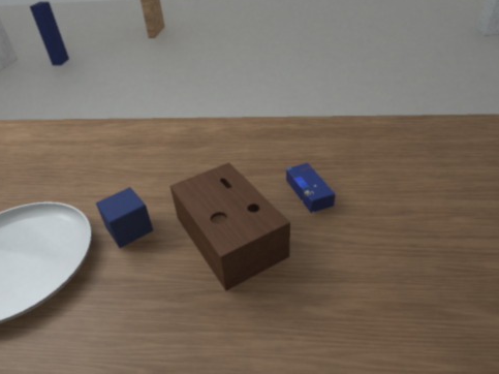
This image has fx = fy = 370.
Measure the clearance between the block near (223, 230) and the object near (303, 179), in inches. approx. 2 in
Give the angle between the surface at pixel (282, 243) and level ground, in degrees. approx. 90 deg
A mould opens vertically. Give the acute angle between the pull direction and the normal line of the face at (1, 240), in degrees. approx. 0 deg
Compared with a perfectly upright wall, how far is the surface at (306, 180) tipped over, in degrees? approx. 90 deg
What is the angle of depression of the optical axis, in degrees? approx. 40 deg
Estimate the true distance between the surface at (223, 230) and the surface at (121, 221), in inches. approx. 5 in
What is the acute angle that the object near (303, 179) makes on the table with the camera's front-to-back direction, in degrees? approx. 18 deg
